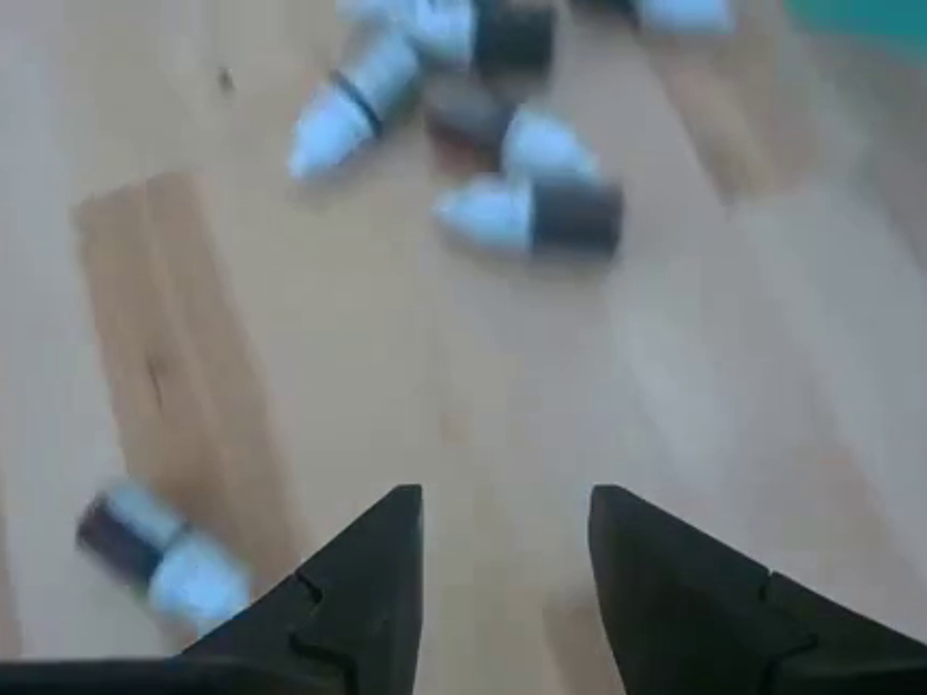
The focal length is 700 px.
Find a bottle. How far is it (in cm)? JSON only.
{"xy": [360, 100], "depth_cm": 19.1}
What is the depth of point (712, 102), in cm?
20.1
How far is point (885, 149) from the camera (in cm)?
19.3
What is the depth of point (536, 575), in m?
0.171
